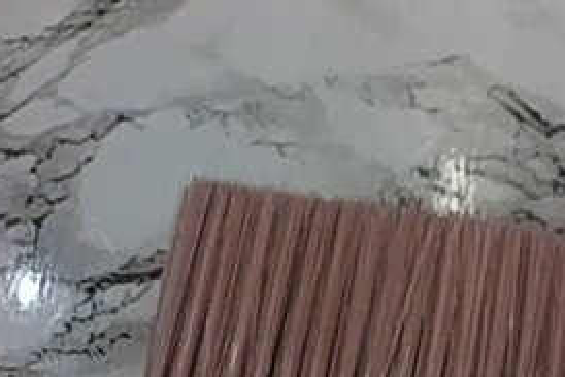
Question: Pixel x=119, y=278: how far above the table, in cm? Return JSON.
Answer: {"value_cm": 0.0}

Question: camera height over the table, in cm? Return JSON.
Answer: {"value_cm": 17.2}

